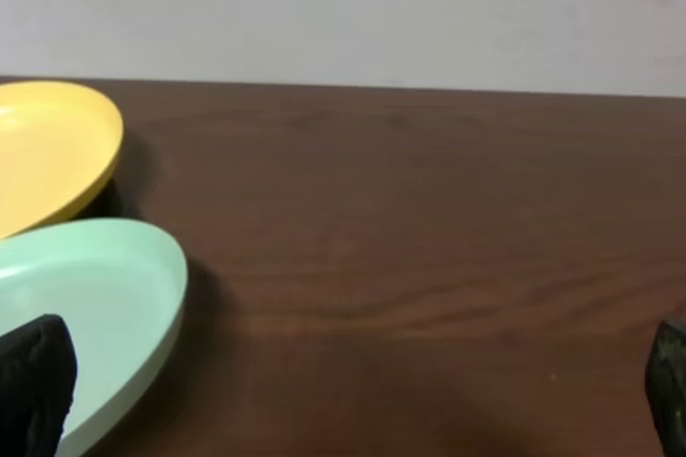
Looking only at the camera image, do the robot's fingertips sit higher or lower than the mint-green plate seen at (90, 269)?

Lower.

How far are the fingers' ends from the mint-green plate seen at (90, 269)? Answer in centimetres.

About 27.4 cm.

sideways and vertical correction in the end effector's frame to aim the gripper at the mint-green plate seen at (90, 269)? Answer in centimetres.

14.8 cm to the left, 12.1 cm down.

